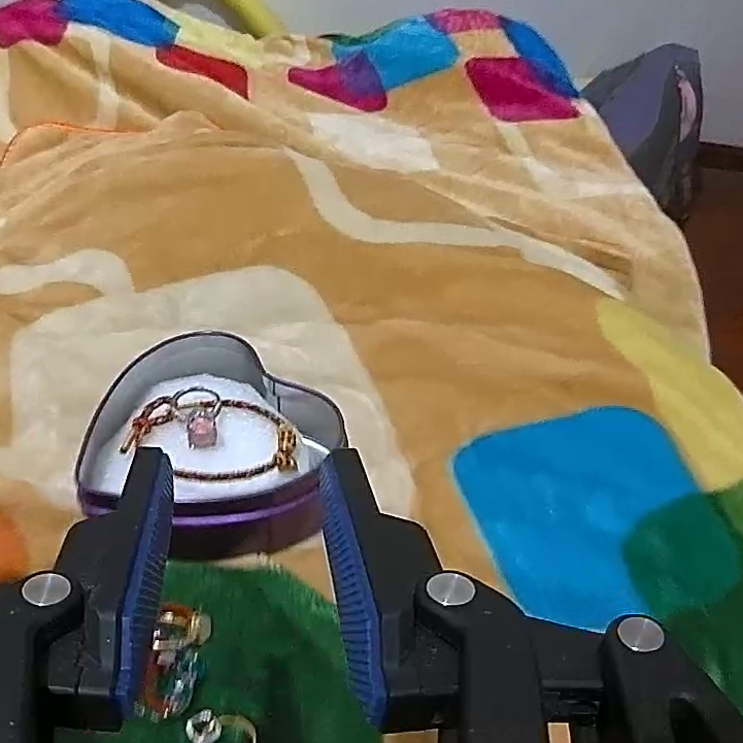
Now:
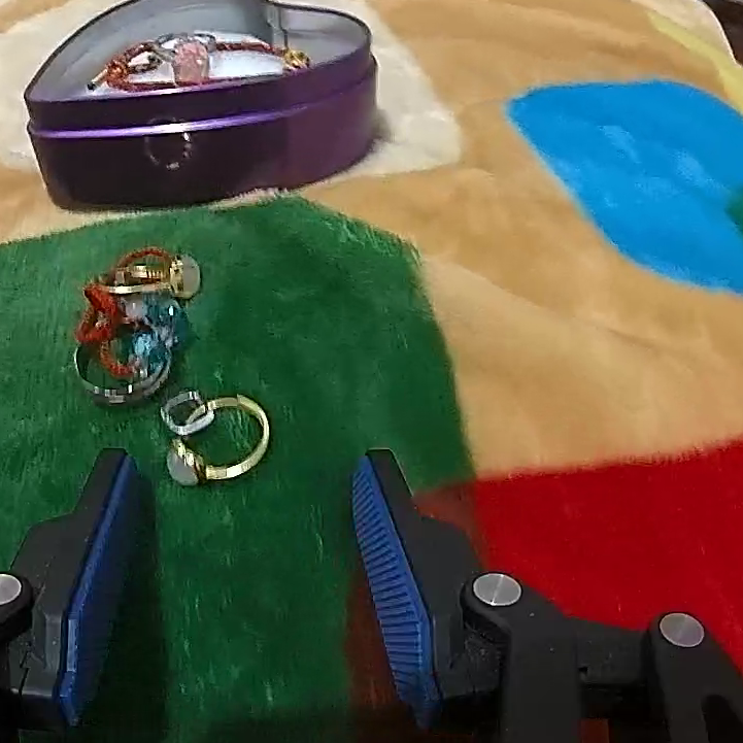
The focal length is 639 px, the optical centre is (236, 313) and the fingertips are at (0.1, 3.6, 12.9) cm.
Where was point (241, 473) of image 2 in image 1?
out of view
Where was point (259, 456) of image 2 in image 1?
out of view
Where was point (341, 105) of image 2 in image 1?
[317, 497]
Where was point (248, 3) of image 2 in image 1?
[248, 358]
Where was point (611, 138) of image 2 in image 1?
[537, 488]
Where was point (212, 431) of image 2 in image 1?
[220, 741]
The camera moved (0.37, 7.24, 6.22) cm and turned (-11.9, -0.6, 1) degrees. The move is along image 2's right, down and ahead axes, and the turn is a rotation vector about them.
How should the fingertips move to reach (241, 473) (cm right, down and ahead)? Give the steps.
Same point in image 1: out of view, so can't triangulate
Estimated depth ≈ 11.9 cm
Right of the camera = (x - centre x) · depth / focal length = (241 - 236) · 11.9 / 639 = 0.1 cm
Down from the camera = (y - centre y) · depth / focal length = (473 - 313) · 11.9 / 639 = 3.0 cm
Offset = (right, down, depth) - fingertips = (0.1, 3.0, 11.9) - (0.1, 3.6, 12.9) = (0.0, -0.6, -1.0) cm
If I closed now, would that point be between the fingertips? yes
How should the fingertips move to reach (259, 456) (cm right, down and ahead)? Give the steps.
Same point in image 1: out of view, so can't triangulate
Estimated depth ≈ 12.0 cm
Right of the camera = (x - centre x) · depth / focal length = (259 - 236) · 12.0 / 639 = 0.4 cm
Down from the camera = (y - centre y) · depth / focal length = (456 - 313) · 12.0 / 639 = 2.7 cm
Offset = (right, down, depth) - fingertips = (0.4, 2.7, 12.0) - (0.1, 3.6, 12.9) = (0.3, -0.9, -0.9) cm
If I closed now, would that point be between the fingertips? maybe
